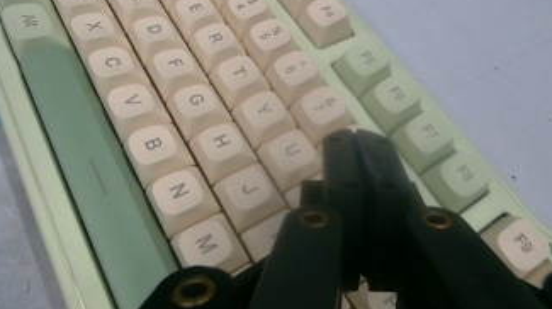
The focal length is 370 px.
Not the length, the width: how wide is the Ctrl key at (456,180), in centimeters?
I'd say 1.9 centimeters.

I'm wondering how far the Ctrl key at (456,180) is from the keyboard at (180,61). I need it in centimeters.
10.7 centimeters or so.

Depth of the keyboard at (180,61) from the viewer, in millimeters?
It's about 136 millimeters away.

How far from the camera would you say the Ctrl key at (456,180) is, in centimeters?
The camera is 12.5 centimeters from the Ctrl key at (456,180).

